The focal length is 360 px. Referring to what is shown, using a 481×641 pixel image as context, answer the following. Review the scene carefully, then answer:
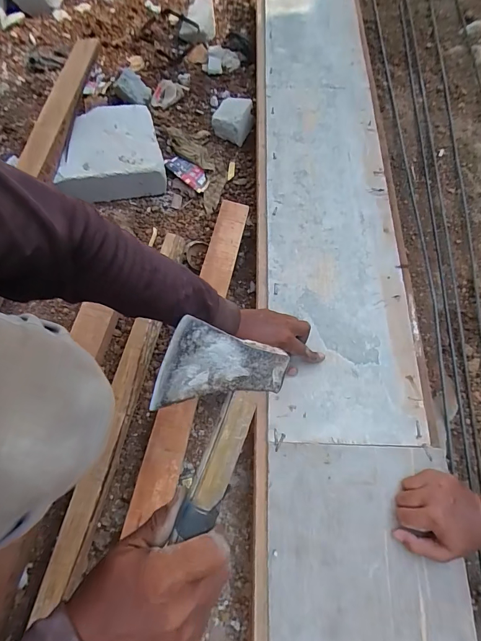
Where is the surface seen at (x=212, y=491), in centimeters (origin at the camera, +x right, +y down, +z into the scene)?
(-2.1, 12.6, 26.7)

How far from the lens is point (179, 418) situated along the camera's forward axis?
1.908 ft

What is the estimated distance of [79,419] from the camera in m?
0.210

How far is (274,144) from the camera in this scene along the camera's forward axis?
786 mm

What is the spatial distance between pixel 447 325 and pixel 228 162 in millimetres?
622

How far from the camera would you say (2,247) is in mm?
282

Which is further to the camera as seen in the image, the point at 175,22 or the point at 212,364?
the point at 175,22

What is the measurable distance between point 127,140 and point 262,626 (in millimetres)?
902

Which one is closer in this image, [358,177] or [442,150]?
[358,177]

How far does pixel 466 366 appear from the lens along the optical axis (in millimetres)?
694

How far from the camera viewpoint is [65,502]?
560mm

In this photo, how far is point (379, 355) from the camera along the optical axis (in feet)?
1.954

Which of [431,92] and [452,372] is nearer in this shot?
[452,372]

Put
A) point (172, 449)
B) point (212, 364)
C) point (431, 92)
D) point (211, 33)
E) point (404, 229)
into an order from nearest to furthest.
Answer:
point (212, 364)
point (172, 449)
point (404, 229)
point (431, 92)
point (211, 33)

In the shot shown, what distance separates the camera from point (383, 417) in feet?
1.822

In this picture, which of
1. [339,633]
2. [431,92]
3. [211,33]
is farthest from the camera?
[211,33]

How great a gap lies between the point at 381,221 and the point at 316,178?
16.2cm

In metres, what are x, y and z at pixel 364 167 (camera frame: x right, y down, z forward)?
(0.256, -0.316, 0.748)

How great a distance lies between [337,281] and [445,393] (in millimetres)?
293

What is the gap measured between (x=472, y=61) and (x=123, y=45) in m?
0.962

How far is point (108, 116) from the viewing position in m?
0.820

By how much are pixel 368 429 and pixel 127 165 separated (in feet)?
2.254

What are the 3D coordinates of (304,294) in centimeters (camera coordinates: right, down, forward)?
(11.3, -4.6, 63.7)
